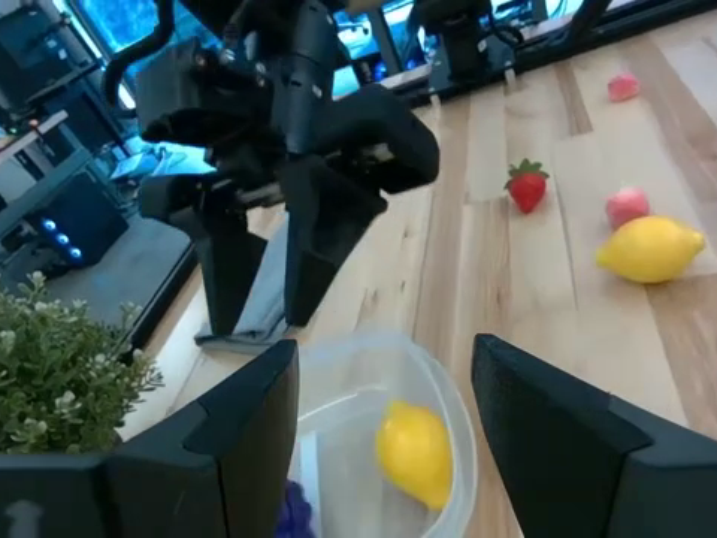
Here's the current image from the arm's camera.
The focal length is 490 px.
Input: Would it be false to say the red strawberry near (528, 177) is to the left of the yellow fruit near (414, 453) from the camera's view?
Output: Yes
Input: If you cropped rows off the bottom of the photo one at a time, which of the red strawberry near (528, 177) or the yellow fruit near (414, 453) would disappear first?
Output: The yellow fruit
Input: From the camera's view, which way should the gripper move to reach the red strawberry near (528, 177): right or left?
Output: Right
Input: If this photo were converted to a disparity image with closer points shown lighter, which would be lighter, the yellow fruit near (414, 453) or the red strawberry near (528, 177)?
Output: The yellow fruit
